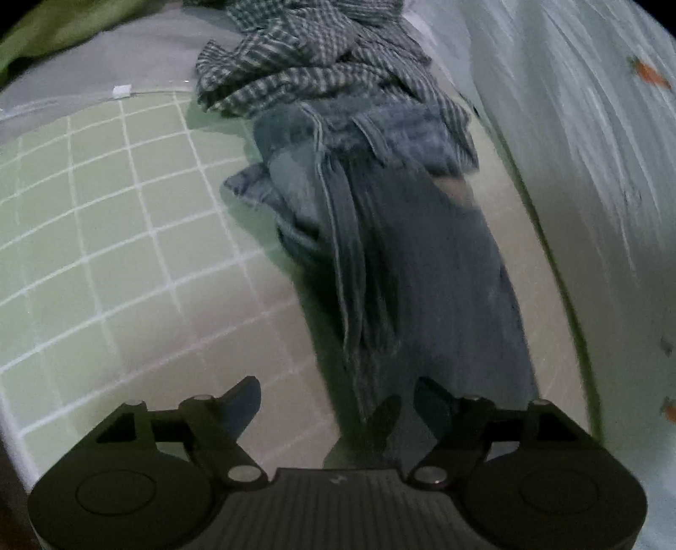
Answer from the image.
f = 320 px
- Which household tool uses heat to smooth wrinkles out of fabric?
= An iron
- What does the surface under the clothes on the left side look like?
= Pale green with a white grid
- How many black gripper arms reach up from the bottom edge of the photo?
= There are two black gripper arms.
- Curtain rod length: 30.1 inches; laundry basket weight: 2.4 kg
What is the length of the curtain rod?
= The curtain rod is 30.1 inches long.
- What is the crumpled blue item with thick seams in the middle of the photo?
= It is a denim garment that looks like a pair of jeans.
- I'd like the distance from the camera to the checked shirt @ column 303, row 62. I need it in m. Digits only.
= 0.185
